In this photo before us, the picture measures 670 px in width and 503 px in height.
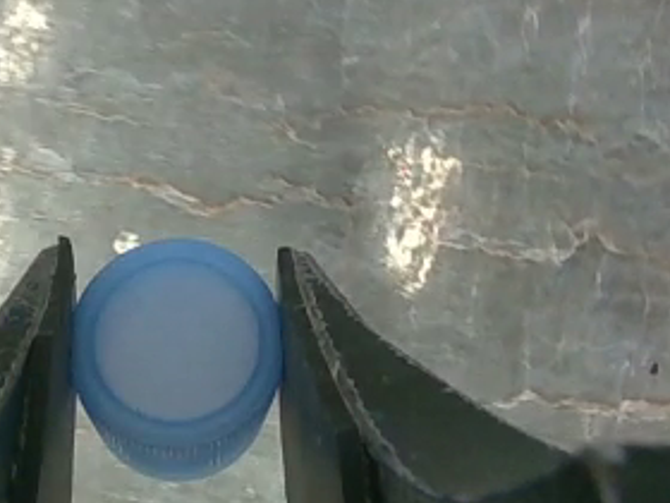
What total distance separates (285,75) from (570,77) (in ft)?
0.219

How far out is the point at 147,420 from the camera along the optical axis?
0.130m

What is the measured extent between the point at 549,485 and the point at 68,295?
9.1cm

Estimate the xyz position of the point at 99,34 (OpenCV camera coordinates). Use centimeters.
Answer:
(-5.8, -5.3, 22.2)

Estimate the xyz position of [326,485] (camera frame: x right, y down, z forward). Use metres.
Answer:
(-0.001, 0.023, 0.099)

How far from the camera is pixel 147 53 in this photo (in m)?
0.223

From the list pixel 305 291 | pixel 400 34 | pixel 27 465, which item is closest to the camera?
pixel 27 465

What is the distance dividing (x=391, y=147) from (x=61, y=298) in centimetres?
12.4

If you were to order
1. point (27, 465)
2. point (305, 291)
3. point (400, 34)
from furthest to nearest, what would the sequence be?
point (400, 34), point (305, 291), point (27, 465)

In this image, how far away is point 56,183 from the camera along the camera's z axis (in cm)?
22.9

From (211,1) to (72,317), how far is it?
0.117 meters

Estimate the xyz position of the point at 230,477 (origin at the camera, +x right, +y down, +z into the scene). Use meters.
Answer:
(-0.027, 0.057, 0.246)

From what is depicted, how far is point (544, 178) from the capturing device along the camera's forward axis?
0.231 metres

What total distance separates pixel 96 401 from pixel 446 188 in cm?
12.3

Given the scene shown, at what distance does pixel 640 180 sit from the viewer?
0.232m

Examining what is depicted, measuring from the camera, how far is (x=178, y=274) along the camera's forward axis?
0.138 meters

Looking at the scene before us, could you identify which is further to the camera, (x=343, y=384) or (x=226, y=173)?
(x=226, y=173)

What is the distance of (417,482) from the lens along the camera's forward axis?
0.213ft

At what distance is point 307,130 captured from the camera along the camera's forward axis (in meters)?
0.228

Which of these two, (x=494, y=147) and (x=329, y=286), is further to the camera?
(x=494, y=147)

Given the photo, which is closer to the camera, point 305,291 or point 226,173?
point 305,291

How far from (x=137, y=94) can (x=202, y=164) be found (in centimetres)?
2.4

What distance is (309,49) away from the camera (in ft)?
0.734
